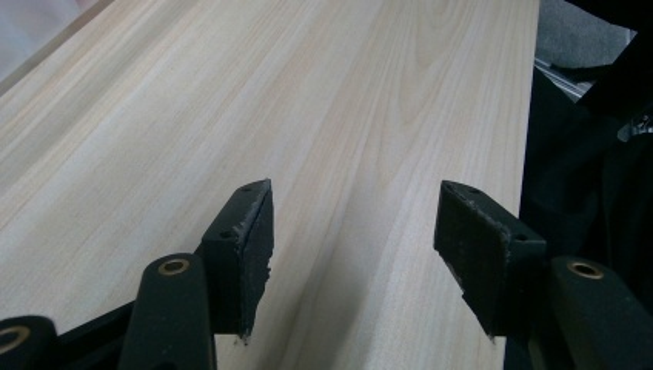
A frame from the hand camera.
Q: Along the viewing direction, how far away is the surface at column 200, row 107 (m)?
A: About 0.151m.
Q: How much depth separates the surface at column 127, row 353 from the surface at column 595, row 137 (m)?
A: About 0.236m.
Q: Estimate how far from the lens the surface at column 350, row 316 is. Measure in m.
A: About 0.129m.
Q: For the surface at column 168, row 30 and the surface at column 174, row 306, whose distance to the camera is larger?
A: The surface at column 168, row 30.
Q: Let me know whether the surface at column 535, row 153 is farther from the camera than 0.63m.
A: No.
